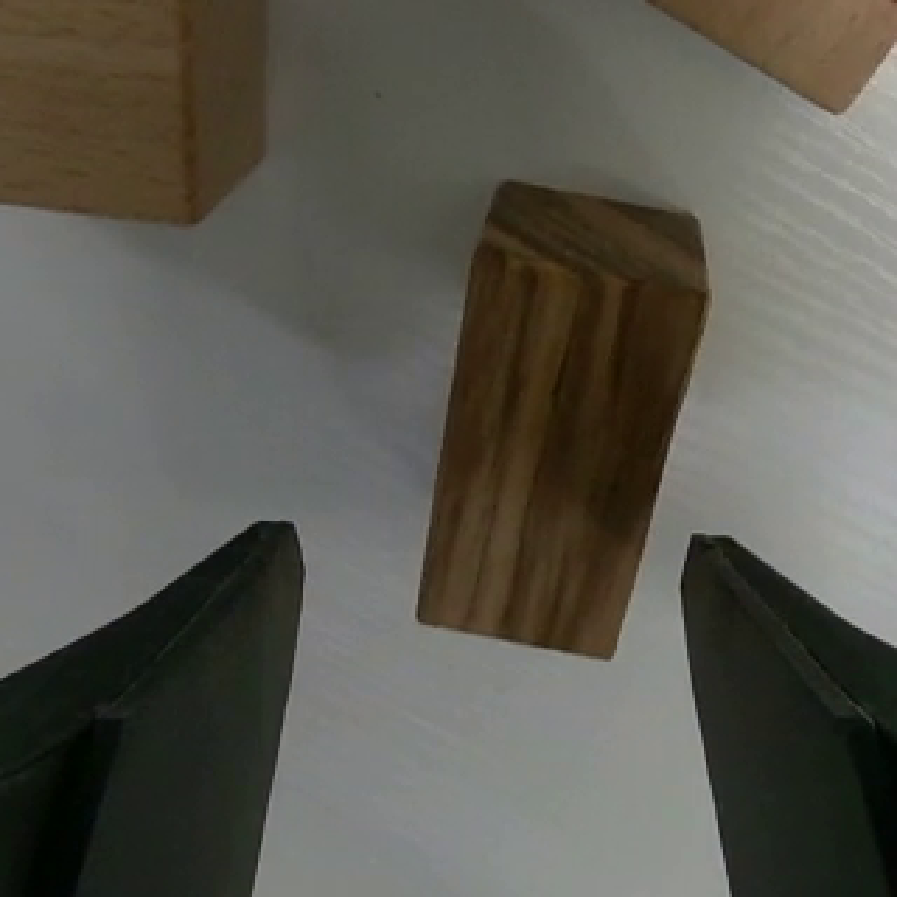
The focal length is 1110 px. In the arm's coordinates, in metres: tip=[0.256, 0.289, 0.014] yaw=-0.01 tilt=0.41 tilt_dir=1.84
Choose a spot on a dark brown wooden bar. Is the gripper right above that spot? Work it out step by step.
Dark brown wooden bar: pixel (564, 410)
Going straight down, the gripper lands at: (484, 542)
Gap right in the picture ≈ 0.011 m
Gap up in the picture ≈ 0.021 m
Picture right, in the arm's axes = (cos(yaw), sin(yaw)) = (cos(-0.01), sin(-0.01)) = (1.000, -0.010)
Picture up, in the arm's axes = (-sin(yaw), cos(yaw)) = (0.010, 1.000)
Move = gap right × picture right + gap up × picture up = 0.011 × (1.000, -0.010) + 0.021 × (0.010, 1.000) = (0.011, 0.021) m
Goal = tip + move = (0.256, 0.289) + (0.011, 0.021) = (0.267, 0.310) m
Distance to move = √(0.011² + 0.021²) = 0.024 m
Lined up (within 0.02 m)? 0.024 ≥ 0.02, so no
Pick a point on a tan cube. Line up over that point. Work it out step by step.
Tan cube: pixel (99, 74)
Going straight down, the gripper lands at: (484, 542)
Gap right in the picture ≈ -0.044 m
Gap up in the picture ≈ 0.063 m
Picture right, in the arm's axes = (cos(yaw), sin(yaw)) = (cos(-0.01), sin(-0.01)) = (1.000, -0.010)
Picture up, in the arm's axes = (-sin(yaw), cos(yaw)) = (0.010, 1.000)
Move = gap right × picture right + gap up × picture up = -0.044 × (1.000, -0.010) + 0.063 × (0.010, 1.000) = (-0.043, 0.063) m
Goal = tip + move = (0.256, 0.289) + (-0.043, 0.063) = (0.213, 0.352) m
Distance to move = √((-0.043)² + 0.063²) = 0.076 m
Lined up before moving (within 0.02 m)? 0.076 ≥ 0.02, so no
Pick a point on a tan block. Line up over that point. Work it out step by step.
Tan block: pixel (777, 4)
Going straight down, the gripper lands at: (484, 542)
Gap right in the picture ≈ 0.033 m
Gap up in the picture ≈ 0.069 m
Picture right, in the arm's axes = (cos(yaw), sin(yaw)) = (cos(-0.01), sin(-0.01)) = (1.000, -0.010)
Picture up, in the arm's axes = (-sin(yaw), cos(yaw)) = (0.010, 1.000)
Move = gap right × picture right + gap up × picture up = 0.033 × (1.000, -0.010) + 0.069 × (0.010, 1.000) = (0.034, 0.069) m
Goal = tip + move = (0.256, 0.289) + (0.034, 0.069) = (0.290, 0.358) m
Distance to move = √(0.034² + 0.069²) = 0.077 m
Lined up before moving (within 0.02 m)? 0.077 ≥ 0.02, so no
